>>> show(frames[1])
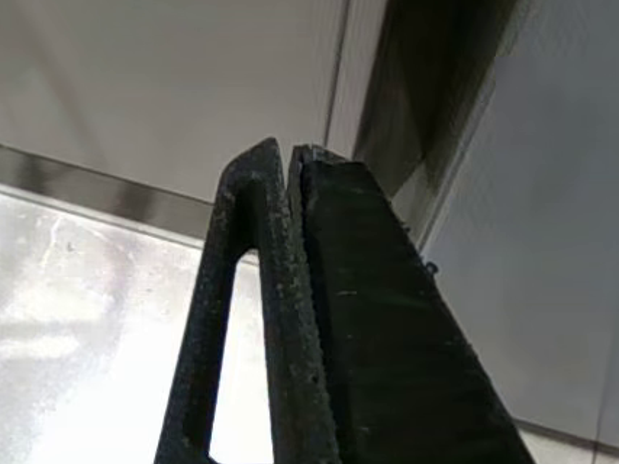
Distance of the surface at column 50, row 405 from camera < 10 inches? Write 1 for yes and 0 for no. 0
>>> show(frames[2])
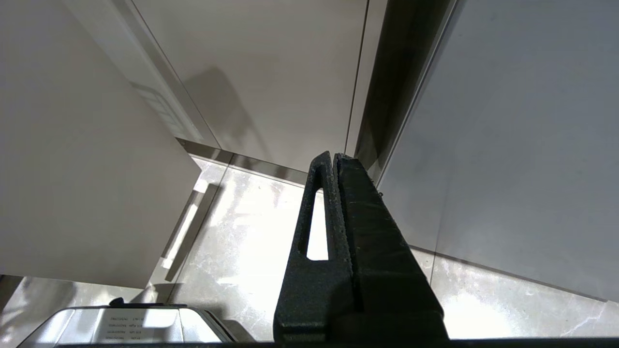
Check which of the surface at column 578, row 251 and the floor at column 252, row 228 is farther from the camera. The floor at column 252, row 228.
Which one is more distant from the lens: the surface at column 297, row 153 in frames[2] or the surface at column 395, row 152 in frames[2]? The surface at column 297, row 153 in frames[2].
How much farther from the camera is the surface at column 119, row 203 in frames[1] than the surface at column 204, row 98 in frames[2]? 9.9 inches.
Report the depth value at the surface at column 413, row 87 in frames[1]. Approximately 23.0 inches.
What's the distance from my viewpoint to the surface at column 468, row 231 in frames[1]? Approximately 20.7 inches.
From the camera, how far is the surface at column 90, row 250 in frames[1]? Approximately 33.4 inches.
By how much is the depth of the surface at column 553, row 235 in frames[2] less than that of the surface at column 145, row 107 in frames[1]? 7.7 inches.
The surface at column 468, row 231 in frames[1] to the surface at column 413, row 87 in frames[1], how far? Approximately 4.3 inches.
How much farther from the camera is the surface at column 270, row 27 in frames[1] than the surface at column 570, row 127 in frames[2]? 10.6 inches.
